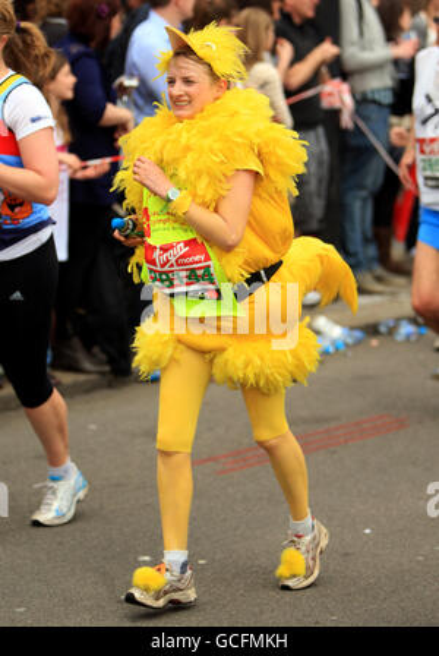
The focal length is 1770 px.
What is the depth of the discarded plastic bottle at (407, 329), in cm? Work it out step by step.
Opposite edges: (393, 334), (418, 334)
Actual span ≈ 17.4 cm
Span in the image = 418 − 393 = 25 px
Distance from the camera = focal length × actual span / span in the image = 1770 × 17.4 / 25 = 1231.9 cm
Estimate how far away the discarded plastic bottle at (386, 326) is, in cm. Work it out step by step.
Opposite edges: (377, 327), (395, 327)
Actual span ≈ 13.2 cm
Span in the image = 395 − 377 = 18 px
Distance from the camera = focal length × actual span / span in the image = 1770 × 13.2 / 18 = 1298.0 cm
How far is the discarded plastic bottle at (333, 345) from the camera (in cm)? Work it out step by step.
Opposite edges: (317, 342), (346, 346)
Actual span ≈ 19.0 cm
Span in the image = √((346 − 317)² + (346 − 342)²) = 29 px
Distance from the camera = focal length × actual span / span in the image = 1770 × 19.0 / 29 = 1159.7 cm
